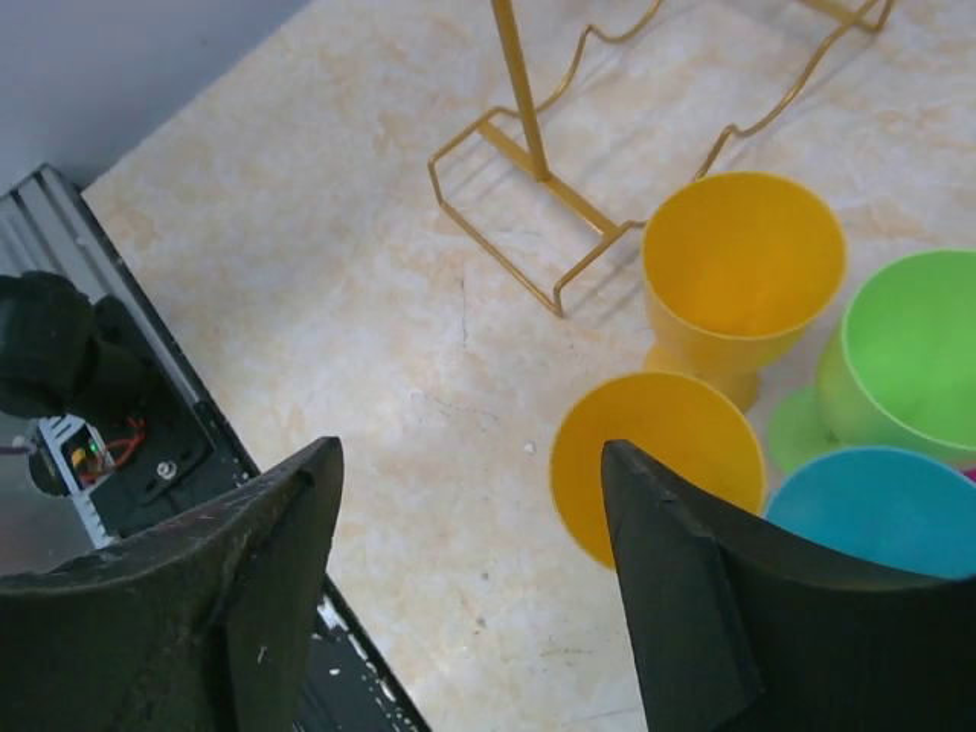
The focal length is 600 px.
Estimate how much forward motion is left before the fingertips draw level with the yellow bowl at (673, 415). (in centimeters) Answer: 7.6
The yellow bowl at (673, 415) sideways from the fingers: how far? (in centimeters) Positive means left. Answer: -8.7
